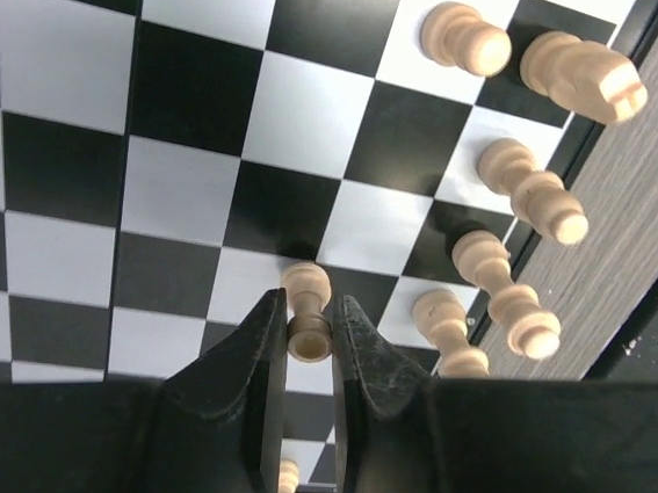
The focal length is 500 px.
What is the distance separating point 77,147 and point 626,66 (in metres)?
0.14

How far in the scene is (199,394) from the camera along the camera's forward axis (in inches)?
2.90

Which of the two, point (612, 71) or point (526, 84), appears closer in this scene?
point (612, 71)

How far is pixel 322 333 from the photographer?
0.14 meters

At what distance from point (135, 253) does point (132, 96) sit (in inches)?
2.01

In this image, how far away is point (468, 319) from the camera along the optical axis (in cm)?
19.7

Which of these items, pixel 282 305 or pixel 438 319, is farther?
pixel 438 319

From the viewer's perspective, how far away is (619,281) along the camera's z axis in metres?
0.22

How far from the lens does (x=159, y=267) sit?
6.45 inches

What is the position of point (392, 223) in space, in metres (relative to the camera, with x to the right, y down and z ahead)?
(0.021, -0.008, 0.167)

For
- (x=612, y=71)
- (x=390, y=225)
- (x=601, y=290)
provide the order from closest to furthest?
(x=612, y=71) → (x=390, y=225) → (x=601, y=290)

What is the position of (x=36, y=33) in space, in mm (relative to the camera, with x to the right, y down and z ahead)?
(-73, -53, 121)

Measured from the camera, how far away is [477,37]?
114mm

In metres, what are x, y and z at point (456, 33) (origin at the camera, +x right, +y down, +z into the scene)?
(0.031, -0.052, 0.122)

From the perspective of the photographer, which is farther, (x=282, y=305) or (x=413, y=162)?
(x=413, y=162)

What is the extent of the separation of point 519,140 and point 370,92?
0.05 meters

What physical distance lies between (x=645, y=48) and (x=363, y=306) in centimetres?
12.0

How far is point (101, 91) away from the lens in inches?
5.17

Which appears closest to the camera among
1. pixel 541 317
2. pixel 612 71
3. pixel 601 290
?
pixel 612 71

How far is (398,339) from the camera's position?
197mm

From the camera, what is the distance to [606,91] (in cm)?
11.4

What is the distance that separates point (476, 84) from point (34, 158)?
128mm

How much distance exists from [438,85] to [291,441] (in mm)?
162
